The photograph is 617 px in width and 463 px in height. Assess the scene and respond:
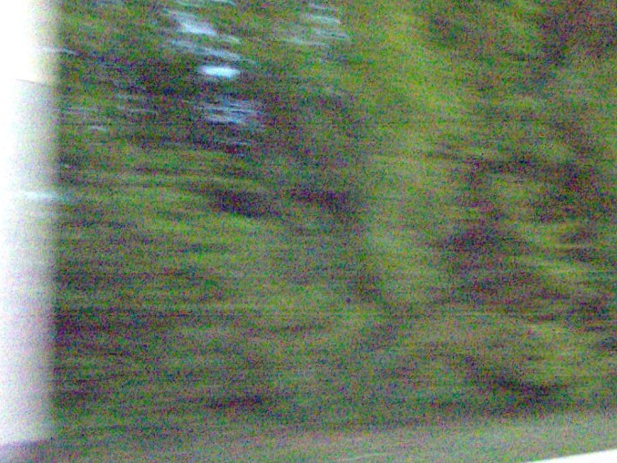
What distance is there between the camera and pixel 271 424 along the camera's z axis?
9.05m

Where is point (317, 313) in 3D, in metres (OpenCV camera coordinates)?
(0.08, 0.81, 9.29)

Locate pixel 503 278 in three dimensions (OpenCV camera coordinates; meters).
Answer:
(2.51, 0.63, 12.53)

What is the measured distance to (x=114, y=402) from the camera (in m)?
7.43

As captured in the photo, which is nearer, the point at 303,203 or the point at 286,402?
the point at 286,402

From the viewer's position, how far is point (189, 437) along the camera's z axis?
7.99 m

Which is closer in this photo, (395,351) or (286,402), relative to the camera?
(286,402)

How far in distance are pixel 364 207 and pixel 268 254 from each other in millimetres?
1362

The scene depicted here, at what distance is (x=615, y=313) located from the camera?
1527 centimetres

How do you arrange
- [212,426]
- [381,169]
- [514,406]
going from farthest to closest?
[514,406] > [381,169] > [212,426]

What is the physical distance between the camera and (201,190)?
10.3 metres

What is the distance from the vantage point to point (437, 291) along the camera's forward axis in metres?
11.9

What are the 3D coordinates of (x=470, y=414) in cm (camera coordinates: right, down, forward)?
(198, 220, 1162)

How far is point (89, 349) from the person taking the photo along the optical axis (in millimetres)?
7690

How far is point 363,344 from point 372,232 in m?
1.29

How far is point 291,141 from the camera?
1035 cm

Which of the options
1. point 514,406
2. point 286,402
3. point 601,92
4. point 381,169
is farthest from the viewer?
point 601,92

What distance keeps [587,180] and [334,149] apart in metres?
5.83

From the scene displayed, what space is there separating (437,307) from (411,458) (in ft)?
11.1

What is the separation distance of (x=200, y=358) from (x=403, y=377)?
3459 mm

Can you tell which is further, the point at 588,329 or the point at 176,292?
the point at 588,329

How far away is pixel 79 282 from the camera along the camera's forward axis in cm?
806

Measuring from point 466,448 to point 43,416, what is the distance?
4437 mm
